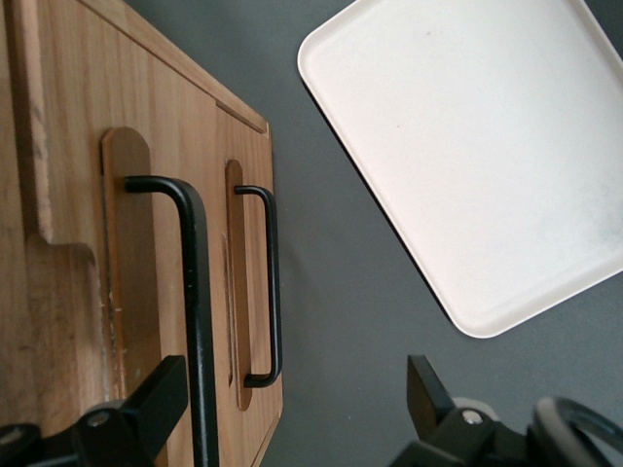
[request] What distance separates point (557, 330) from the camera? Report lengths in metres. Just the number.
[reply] 0.394
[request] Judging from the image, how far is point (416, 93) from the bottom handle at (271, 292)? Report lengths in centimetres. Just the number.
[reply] 26.1
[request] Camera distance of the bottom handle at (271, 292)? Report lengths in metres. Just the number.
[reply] 0.302
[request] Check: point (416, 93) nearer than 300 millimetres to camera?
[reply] no
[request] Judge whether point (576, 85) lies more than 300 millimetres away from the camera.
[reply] yes
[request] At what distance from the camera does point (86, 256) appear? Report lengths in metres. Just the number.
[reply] 0.145
